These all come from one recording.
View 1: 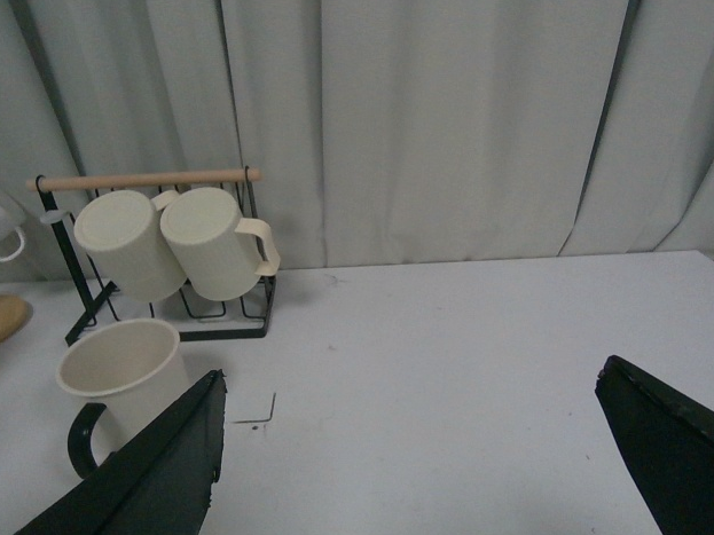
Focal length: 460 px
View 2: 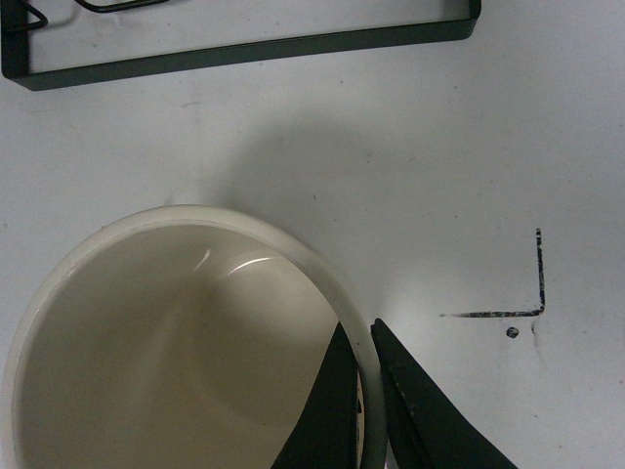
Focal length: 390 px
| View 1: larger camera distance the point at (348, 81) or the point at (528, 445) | The point at (348, 81). |
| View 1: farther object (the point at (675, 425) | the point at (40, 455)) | The point at (40, 455). |
